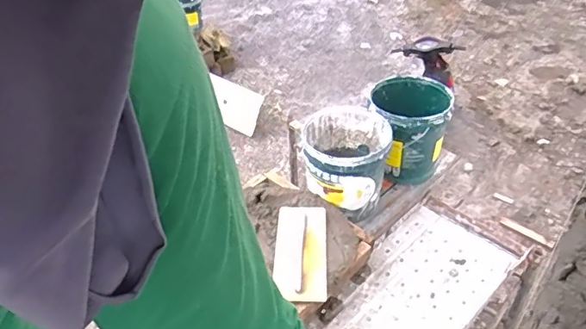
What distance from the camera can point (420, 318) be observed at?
5.239 ft

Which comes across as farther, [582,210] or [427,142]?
[427,142]

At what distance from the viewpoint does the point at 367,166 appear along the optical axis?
65.10 inches

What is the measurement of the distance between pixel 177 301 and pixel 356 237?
141.4cm

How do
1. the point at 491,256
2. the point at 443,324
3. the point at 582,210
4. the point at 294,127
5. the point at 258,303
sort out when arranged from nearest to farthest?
1. the point at 258,303
2. the point at 582,210
3. the point at 443,324
4. the point at 491,256
5. the point at 294,127

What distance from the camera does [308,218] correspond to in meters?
1.68

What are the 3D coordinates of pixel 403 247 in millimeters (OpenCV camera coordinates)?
(391, 294, 1807)

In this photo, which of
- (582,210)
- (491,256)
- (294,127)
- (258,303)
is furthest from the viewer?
(294,127)

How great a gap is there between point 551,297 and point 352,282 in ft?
3.88

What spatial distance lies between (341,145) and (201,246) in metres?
1.69

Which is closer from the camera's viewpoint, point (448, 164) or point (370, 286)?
point (370, 286)

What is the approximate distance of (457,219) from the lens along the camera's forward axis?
1922 millimetres

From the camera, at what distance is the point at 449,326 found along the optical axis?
1585 mm

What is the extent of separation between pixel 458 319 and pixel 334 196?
548 millimetres

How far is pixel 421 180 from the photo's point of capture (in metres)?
1.94

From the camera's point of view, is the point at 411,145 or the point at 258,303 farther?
the point at 411,145

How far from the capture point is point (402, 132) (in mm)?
1810

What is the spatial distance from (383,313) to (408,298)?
0.10m

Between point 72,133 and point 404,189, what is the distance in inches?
73.73

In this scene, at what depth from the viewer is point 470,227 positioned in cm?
188.1

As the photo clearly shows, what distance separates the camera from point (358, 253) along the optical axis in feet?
5.30

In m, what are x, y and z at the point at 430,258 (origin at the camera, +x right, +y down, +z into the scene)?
(0.472, 0.324, 1.757)

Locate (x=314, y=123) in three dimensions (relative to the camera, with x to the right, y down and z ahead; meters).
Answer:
(0.077, -0.149, 1.867)
